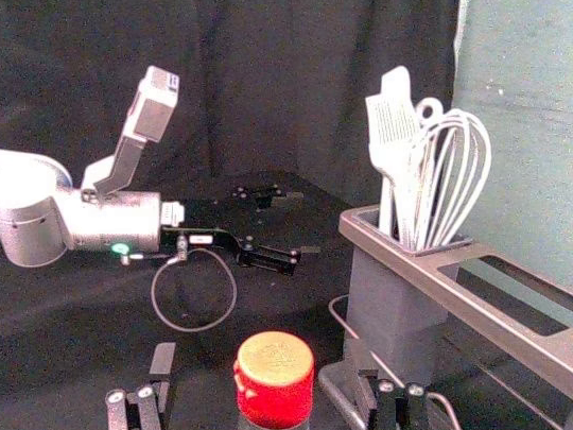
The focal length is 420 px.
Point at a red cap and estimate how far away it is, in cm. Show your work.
Location: (274, 363)
Endpoints: (235, 380), (312, 380)
Size in the image = 312 − 235 = 77 px
Physical size ≈ 2.8 cm
Depth = focal length × physical size ÷ size in the image = 420 × 2.8 ÷ 77 = 15.3 cm
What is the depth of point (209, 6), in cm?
73.5
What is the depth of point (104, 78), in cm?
73.1
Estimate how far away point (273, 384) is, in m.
0.143
